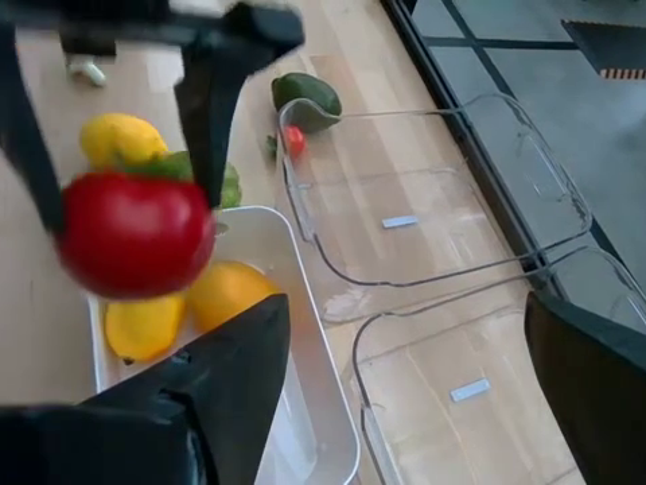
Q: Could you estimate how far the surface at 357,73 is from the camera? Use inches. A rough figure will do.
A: It's roughly 22in from the lens.
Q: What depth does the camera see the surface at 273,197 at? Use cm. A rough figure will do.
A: I'd say 43cm.
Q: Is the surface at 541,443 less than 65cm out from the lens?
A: yes
